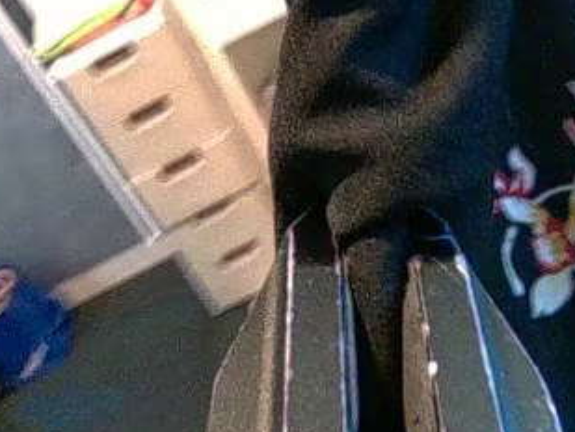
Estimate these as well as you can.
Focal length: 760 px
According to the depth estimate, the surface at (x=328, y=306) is 7.8 centimetres from the camera.
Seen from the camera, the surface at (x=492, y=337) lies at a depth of 7.5 centimetres.
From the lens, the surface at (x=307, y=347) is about 7.4 centimetres away.
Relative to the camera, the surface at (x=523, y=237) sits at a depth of 15.5 centimetres.
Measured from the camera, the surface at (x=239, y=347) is 8.3 centimetres away.
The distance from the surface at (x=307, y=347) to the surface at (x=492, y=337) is 1.8 centimetres.
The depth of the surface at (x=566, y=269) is 15.2 centimetres.
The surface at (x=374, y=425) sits 8.0 centimetres from the camera.
